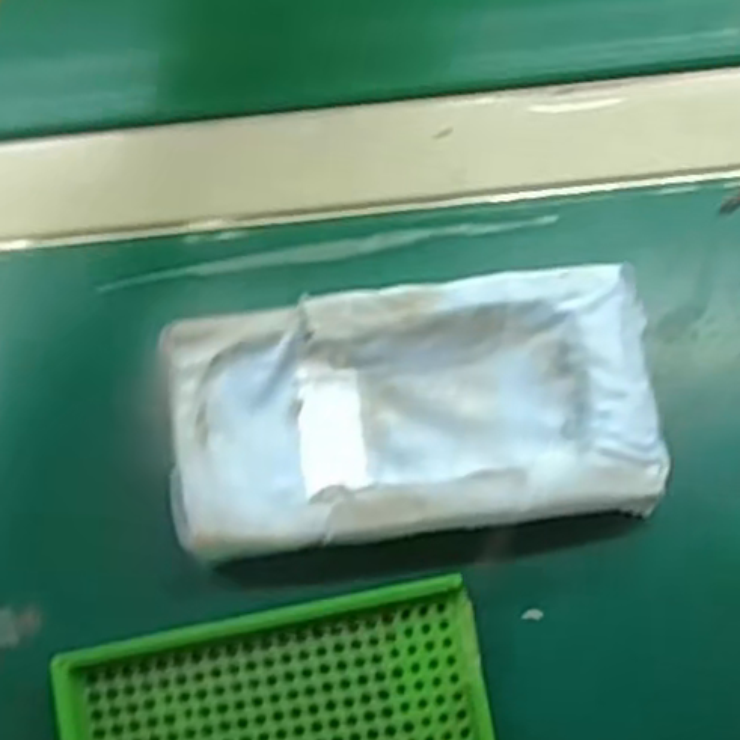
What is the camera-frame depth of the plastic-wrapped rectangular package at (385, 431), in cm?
35.3
